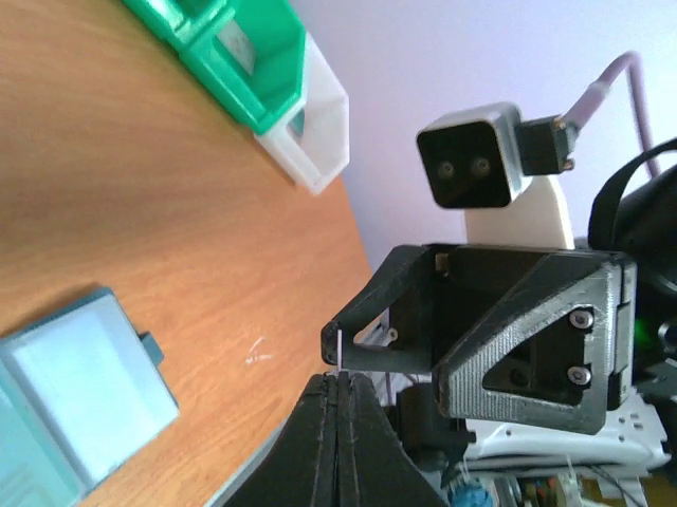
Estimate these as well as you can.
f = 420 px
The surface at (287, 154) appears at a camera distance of 50.5 centimeters.
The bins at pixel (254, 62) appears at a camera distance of 55.0 centimeters.
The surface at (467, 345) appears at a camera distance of 12.8 centimeters.
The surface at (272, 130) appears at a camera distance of 47.4 centimeters.
